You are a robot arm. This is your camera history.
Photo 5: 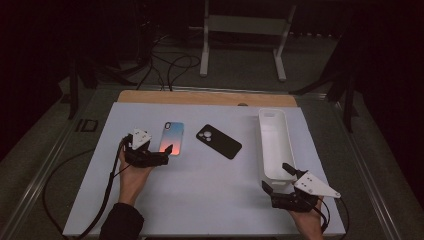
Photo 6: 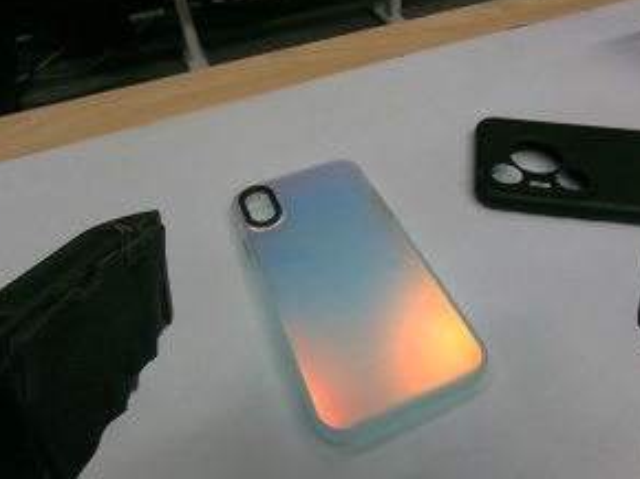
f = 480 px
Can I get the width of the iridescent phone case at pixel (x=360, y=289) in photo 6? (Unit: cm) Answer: about 7.6 centimeters
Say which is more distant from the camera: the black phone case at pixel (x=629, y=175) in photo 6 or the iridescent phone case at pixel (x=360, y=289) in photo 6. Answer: the black phone case
